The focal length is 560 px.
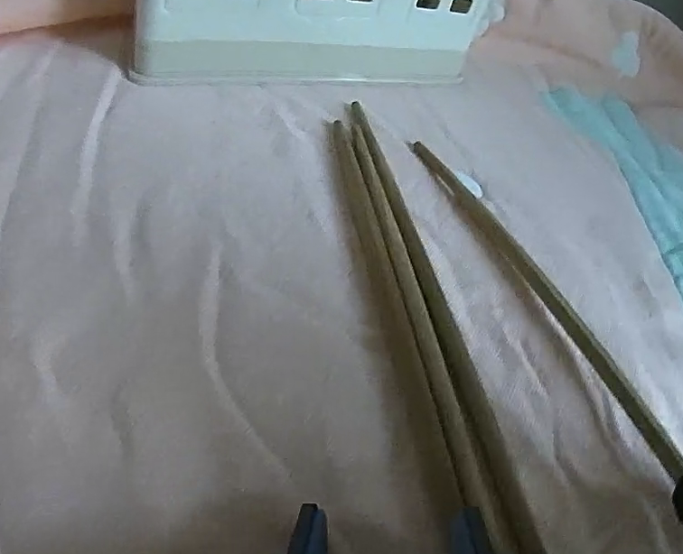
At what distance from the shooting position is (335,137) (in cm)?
24.8

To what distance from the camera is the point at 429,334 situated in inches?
6.65

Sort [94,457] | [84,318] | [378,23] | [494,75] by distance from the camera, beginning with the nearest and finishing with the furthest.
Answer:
[94,457] < [84,318] < [378,23] < [494,75]

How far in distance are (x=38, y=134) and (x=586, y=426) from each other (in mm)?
244

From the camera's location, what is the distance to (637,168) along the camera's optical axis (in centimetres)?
31.3

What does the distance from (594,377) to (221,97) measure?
8.08 inches

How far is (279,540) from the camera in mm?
119

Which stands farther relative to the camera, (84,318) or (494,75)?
(494,75)

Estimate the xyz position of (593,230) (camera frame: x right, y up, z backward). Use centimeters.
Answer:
(11.7, 2.6, -24.4)

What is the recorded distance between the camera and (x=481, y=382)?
164 millimetres

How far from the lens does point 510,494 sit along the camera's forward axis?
5.33 inches

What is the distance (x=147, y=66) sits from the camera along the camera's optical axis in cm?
25.7

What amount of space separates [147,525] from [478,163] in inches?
8.46

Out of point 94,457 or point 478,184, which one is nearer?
point 94,457

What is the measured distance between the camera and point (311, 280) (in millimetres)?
181

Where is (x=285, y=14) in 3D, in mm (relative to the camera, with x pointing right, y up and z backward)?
(-29, 132, -256)

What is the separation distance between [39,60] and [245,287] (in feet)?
0.692

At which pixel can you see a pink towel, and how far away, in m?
[42, 305], 0.153 m
